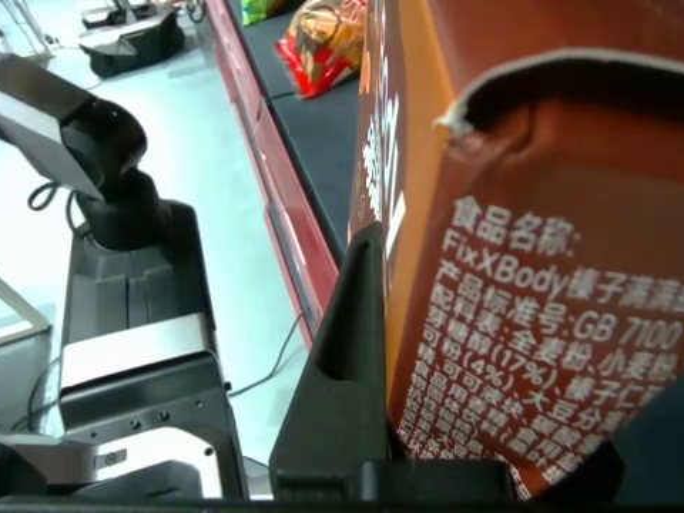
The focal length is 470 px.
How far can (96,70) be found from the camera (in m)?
2.855

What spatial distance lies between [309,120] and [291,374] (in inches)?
37.12

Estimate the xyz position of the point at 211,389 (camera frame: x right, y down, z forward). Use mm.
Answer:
(-125, 130, 463)

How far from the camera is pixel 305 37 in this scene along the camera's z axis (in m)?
0.546

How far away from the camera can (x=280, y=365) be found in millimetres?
1346

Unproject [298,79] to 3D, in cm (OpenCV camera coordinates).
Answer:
(-5.1, -21.5, 56.7)

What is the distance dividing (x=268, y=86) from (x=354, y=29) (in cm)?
12.7

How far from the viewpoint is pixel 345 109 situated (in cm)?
52.1

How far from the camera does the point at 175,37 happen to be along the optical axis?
296.0 cm

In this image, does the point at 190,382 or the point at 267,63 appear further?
the point at 267,63

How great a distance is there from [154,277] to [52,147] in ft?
0.514

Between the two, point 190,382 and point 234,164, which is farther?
point 234,164

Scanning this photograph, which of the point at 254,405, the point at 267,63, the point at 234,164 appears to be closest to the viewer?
the point at 267,63

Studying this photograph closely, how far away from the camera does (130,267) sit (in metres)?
0.524

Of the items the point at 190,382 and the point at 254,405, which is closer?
the point at 190,382

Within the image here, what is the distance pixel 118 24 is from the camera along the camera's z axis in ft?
9.452

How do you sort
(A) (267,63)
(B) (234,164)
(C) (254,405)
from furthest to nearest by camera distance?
(B) (234,164)
(C) (254,405)
(A) (267,63)

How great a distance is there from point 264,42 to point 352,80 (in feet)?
0.603

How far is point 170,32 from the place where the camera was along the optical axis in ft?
9.603

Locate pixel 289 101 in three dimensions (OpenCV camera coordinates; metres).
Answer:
(-0.059, -0.181, 0.549)

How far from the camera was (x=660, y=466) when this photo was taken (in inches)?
9.06

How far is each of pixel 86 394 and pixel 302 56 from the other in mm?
426

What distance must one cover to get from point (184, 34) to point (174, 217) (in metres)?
2.964
